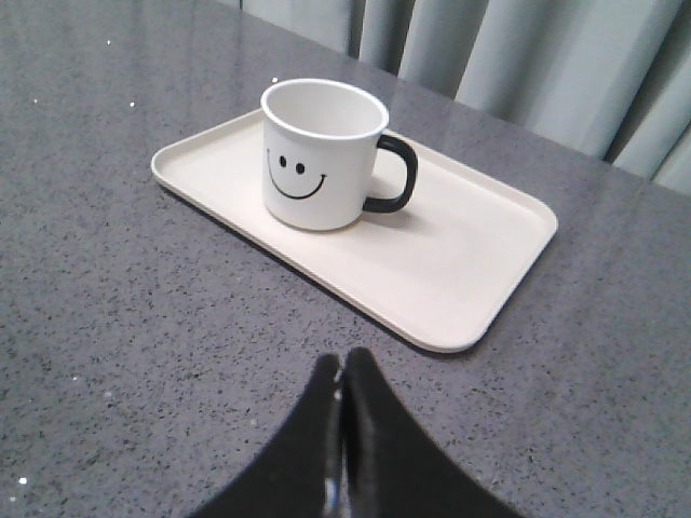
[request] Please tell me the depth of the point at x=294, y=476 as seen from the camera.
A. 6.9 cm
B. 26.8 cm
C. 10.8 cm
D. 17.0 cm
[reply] A
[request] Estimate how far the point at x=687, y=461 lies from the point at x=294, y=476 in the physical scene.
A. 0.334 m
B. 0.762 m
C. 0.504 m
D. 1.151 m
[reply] A
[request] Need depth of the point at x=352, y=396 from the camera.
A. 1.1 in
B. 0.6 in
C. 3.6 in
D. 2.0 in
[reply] C
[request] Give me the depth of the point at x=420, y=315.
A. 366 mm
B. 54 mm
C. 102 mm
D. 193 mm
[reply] A
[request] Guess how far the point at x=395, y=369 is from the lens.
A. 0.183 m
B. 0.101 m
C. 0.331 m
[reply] C
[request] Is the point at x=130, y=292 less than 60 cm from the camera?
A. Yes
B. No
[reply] A
